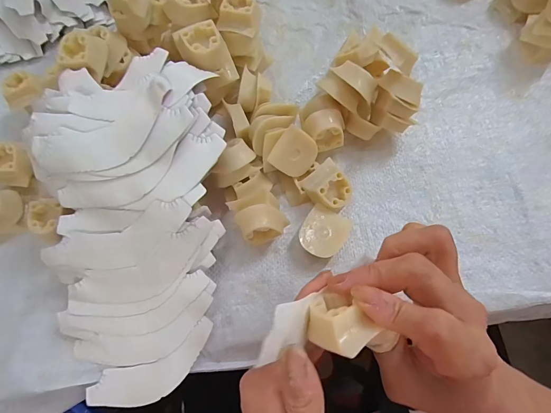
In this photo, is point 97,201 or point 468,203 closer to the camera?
point 97,201

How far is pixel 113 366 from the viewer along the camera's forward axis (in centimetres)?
27.4

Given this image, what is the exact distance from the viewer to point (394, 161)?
32.7 centimetres

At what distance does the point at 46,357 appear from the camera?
276 mm

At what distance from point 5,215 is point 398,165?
0.38m

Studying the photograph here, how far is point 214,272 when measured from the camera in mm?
298

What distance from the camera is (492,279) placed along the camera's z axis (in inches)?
11.31

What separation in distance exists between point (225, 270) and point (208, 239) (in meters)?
0.04

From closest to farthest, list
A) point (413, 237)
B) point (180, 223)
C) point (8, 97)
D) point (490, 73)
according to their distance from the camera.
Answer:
1. point (413, 237)
2. point (180, 223)
3. point (8, 97)
4. point (490, 73)

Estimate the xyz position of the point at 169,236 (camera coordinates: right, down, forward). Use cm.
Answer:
(-8.3, 2.3, 25.3)

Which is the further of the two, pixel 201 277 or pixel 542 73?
pixel 542 73

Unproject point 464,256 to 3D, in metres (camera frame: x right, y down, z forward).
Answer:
(0.172, 0.046, 0.296)

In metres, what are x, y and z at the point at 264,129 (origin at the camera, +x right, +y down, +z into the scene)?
(-0.010, -0.071, 0.298)

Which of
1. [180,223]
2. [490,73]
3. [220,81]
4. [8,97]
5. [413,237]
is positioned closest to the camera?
[413,237]

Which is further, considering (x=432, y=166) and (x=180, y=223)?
(x=432, y=166)

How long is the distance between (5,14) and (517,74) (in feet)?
1.84

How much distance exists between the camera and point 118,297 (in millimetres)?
268

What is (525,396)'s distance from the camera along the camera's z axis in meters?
0.20

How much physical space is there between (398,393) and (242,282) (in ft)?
0.51

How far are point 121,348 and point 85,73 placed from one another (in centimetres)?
23.4

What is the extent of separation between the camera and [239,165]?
289 millimetres

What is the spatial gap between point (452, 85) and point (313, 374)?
1.107 feet

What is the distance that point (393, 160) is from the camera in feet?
1.08
